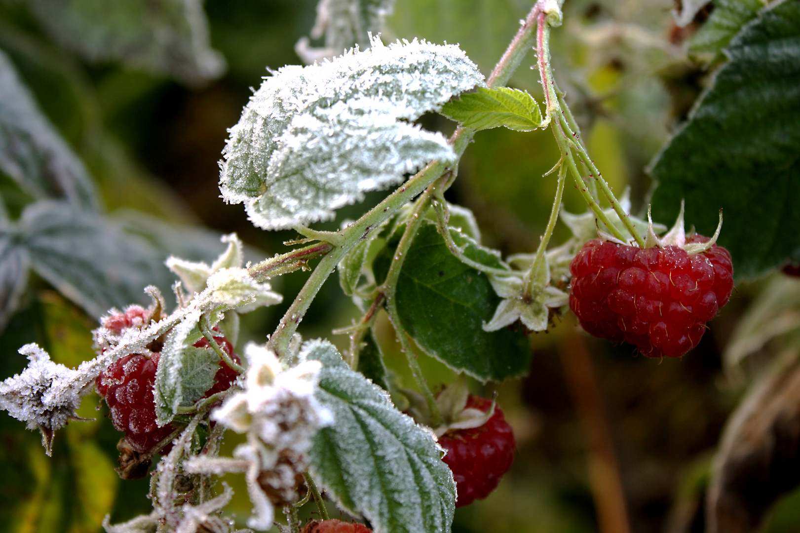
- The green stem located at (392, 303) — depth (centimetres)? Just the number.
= 12.9
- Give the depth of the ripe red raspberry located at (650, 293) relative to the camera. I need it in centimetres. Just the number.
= 11.8
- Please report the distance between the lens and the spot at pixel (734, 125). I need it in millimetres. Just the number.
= 141
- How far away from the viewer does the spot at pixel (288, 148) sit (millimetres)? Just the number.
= 103
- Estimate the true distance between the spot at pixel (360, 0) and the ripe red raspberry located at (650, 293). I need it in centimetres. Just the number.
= 6.5
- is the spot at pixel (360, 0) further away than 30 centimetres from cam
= No
